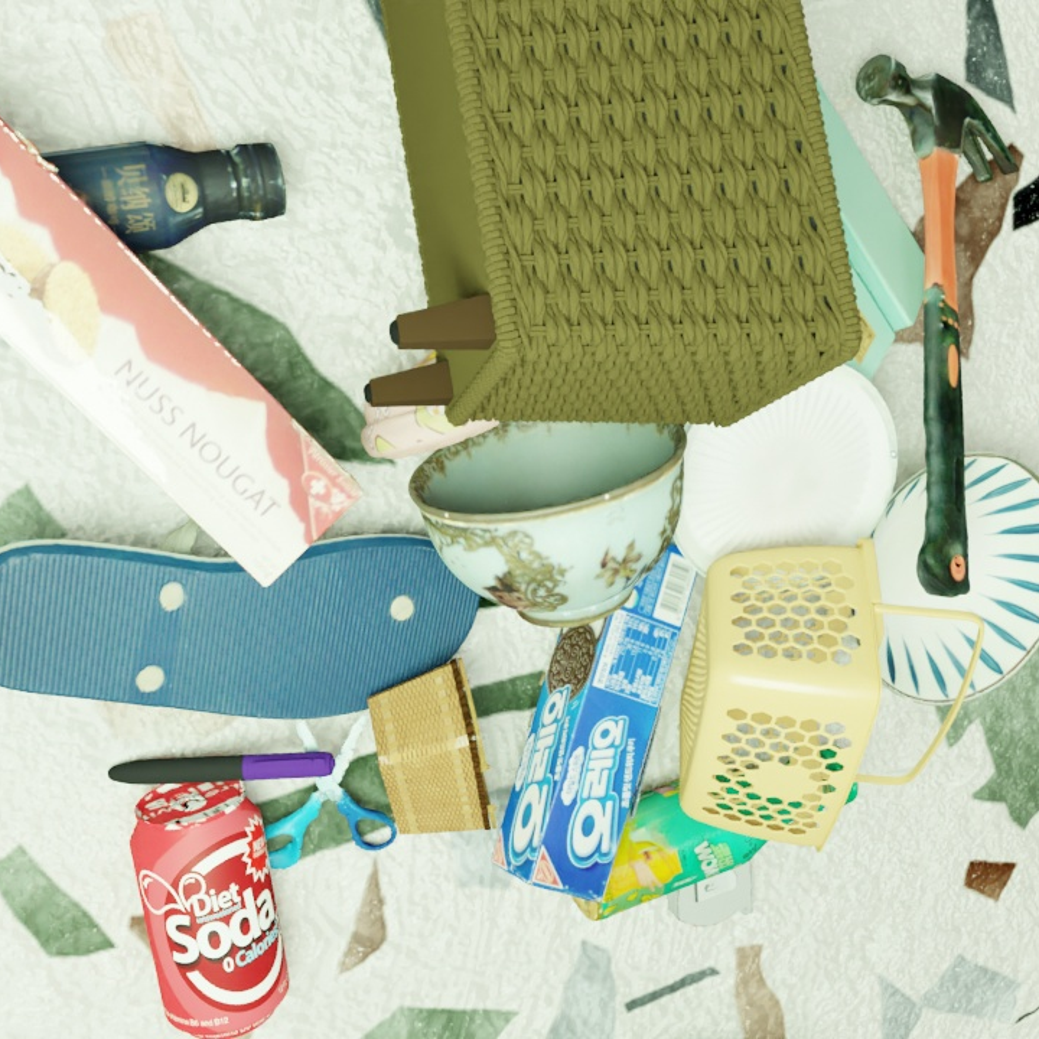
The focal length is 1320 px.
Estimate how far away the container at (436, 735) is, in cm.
79.7
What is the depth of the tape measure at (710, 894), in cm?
94.0
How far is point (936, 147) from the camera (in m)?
0.83
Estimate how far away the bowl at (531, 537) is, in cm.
76.7
